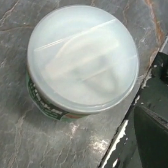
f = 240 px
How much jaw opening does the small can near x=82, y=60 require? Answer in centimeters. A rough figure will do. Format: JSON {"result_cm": 7}
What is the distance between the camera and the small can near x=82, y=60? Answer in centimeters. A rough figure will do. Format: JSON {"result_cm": 14}
